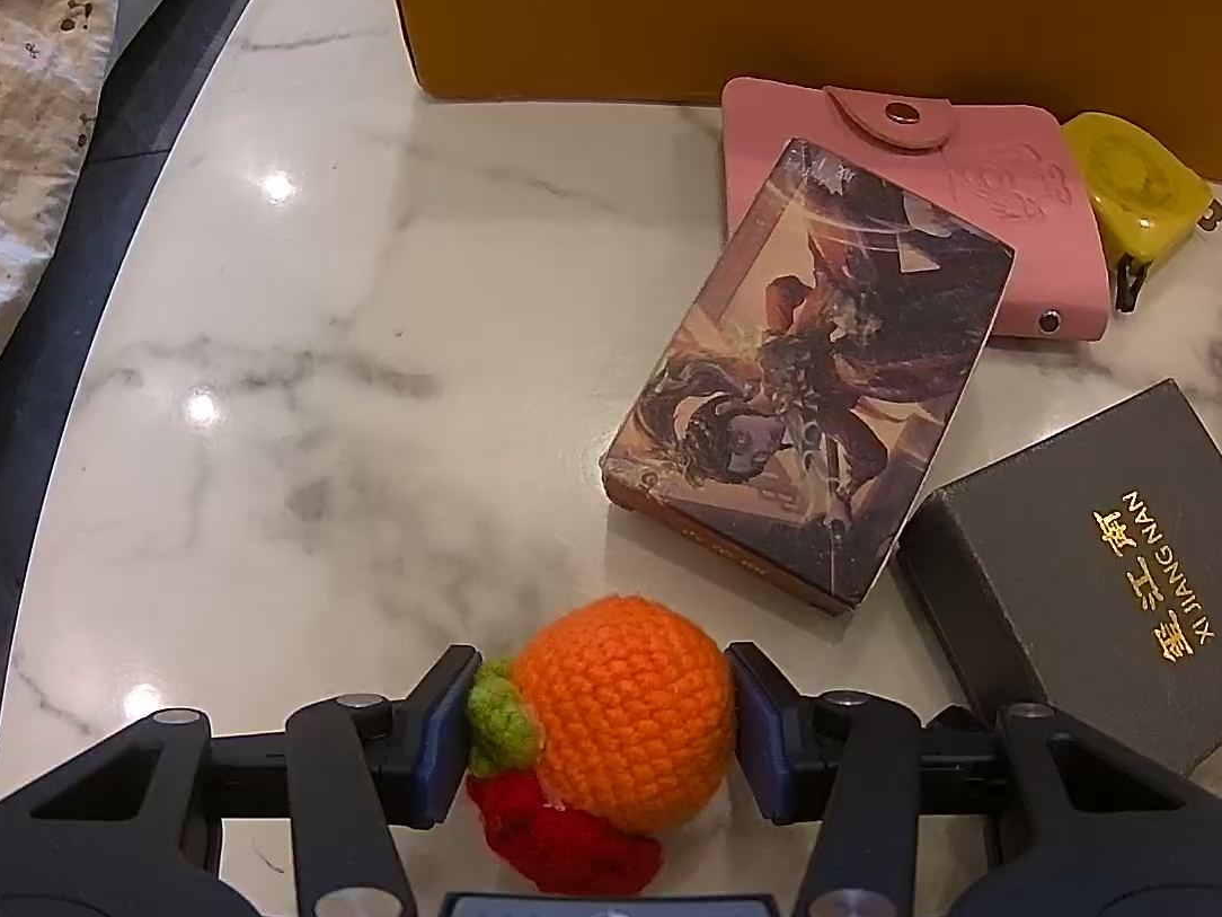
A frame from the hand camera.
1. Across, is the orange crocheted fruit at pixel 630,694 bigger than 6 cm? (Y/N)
N
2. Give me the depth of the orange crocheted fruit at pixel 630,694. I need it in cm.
12.2 cm
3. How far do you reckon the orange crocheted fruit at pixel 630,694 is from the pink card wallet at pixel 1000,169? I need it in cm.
16.9 cm
